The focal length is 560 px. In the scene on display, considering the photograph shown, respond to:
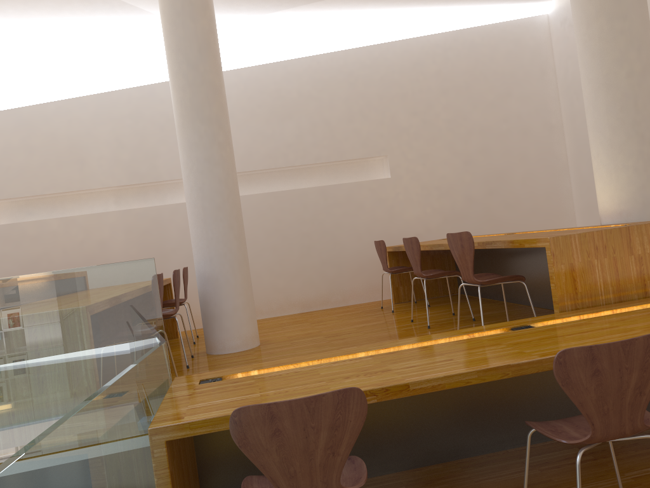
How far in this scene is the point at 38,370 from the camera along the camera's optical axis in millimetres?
2402

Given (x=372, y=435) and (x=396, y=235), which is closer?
(x=372, y=435)

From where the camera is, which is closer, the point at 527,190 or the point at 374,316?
the point at 374,316

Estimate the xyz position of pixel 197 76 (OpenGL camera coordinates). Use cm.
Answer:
(-97, 128, -431)

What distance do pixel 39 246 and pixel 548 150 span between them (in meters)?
5.87

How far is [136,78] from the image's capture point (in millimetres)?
6195

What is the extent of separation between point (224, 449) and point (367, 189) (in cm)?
432

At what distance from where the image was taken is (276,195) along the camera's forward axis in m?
6.28

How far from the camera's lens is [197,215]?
4.33 meters

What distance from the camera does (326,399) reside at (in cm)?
156

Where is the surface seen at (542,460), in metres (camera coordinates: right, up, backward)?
(0.98, -0.98, -2.54)

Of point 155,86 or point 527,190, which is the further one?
point 527,190

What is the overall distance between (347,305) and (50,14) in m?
4.21

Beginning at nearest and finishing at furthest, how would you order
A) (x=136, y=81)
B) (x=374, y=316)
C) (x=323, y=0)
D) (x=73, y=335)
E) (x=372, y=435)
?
(x=73, y=335)
(x=372, y=435)
(x=374, y=316)
(x=323, y=0)
(x=136, y=81)

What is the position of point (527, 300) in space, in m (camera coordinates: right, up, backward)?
(1.66, -0.46, -4.60)

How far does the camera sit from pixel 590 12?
3.50 meters

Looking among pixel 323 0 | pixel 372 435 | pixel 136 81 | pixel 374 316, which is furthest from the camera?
pixel 136 81

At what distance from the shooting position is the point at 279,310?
6.26 metres

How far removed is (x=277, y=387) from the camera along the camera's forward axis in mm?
2077

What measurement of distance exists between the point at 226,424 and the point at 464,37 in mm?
6041

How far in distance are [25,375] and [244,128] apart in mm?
4285

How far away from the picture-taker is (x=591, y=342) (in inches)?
82.7

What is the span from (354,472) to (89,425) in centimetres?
80
